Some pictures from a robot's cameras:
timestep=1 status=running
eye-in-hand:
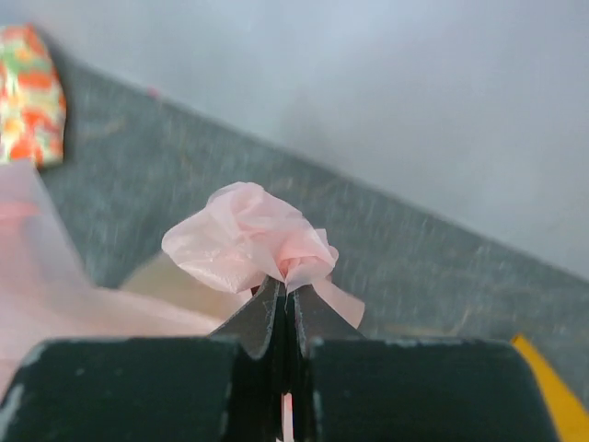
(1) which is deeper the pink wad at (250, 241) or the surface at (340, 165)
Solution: the surface at (340, 165)
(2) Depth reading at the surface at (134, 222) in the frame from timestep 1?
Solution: roughly 0.488 m
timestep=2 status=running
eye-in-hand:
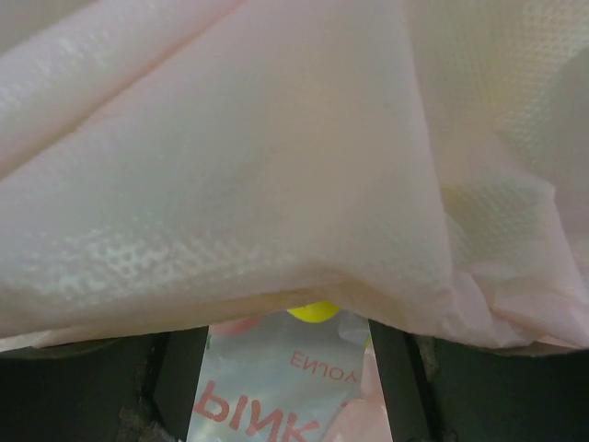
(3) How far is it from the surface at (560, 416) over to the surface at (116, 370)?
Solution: roughly 0.073 m
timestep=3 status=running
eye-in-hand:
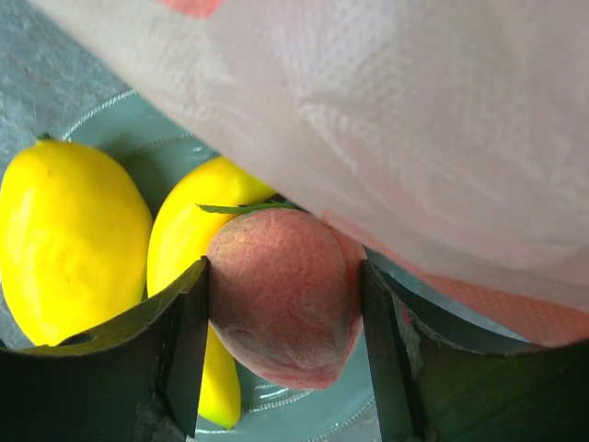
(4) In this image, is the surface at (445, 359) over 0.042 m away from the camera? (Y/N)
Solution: Y
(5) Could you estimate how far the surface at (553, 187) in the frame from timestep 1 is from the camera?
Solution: roughly 0.347 m
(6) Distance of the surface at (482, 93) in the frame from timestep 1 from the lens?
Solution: roughly 0.294 m
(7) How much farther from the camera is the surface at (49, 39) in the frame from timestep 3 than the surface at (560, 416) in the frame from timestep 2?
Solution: 0.144 m
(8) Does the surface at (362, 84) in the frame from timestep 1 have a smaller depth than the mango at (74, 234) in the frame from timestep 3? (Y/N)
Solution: N
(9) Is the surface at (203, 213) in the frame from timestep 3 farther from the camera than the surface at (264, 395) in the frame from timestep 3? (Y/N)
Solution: N
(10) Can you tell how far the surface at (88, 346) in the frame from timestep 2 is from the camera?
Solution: roughly 0.067 m
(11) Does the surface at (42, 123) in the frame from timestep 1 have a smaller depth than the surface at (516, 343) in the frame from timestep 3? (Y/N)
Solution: N
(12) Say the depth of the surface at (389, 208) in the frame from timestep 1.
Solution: roughly 0.490 m
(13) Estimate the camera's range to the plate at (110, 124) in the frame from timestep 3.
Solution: roughly 0.193 m
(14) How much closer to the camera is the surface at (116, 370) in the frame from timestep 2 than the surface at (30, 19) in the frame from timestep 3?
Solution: 0.120 m
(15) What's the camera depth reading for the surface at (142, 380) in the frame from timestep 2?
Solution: roughly 0.081 m
